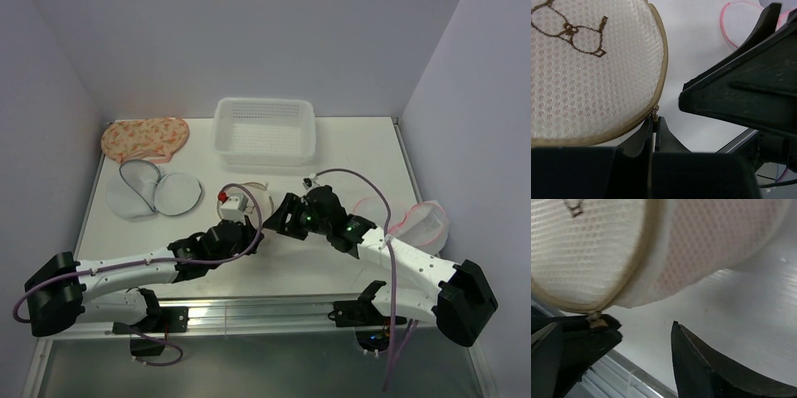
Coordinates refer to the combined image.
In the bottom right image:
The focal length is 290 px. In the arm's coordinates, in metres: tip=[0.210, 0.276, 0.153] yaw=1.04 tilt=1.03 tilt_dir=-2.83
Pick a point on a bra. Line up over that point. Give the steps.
Bra: pixel (732, 199)
Going straight down, the gripper lands at: (755, 288)
Gap right in the image ≈ 0.025 m (measured in the arm's xy plane; from this camera angle, the point appears left of the landing spot)
Gap up in the image ≈ 0.064 m
Image right, in the arm's axes = (cos(yaw), sin(yaw)) = (cos(1.04), sin(1.04)) = (0.506, 0.862)
Image up, in the arm's axes = (-sin(yaw), cos(yaw)) = (-0.862, 0.506)
Move = gap right · image right + gap up · image up = 0.025 · (0.506, 0.862) + 0.064 · (-0.862, 0.506) = (-0.043, 0.054) m
Target = tip + move = (0.210, 0.276) + (-0.043, 0.054) = (0.167, 0.330) m
Distance to move = √((-0.043)² + 0.054²) = 0.069 m
Lined up already (within 0.02 m)? 0.069 ≥ 0.02, so no
